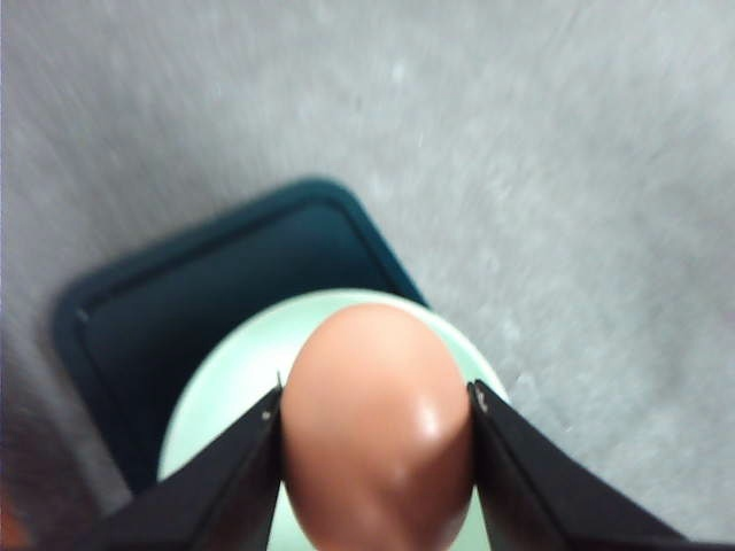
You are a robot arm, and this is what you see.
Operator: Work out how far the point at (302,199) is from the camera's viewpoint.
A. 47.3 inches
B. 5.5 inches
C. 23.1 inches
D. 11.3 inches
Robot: D
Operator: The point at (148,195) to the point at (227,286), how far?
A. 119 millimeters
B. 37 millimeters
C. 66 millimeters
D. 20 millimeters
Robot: C
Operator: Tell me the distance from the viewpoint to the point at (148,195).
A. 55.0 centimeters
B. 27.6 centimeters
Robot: B
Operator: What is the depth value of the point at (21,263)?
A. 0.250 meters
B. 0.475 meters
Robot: A
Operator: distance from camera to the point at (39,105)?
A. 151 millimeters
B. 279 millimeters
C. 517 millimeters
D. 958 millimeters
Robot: B
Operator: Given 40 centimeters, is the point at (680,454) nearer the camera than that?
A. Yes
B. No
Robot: A
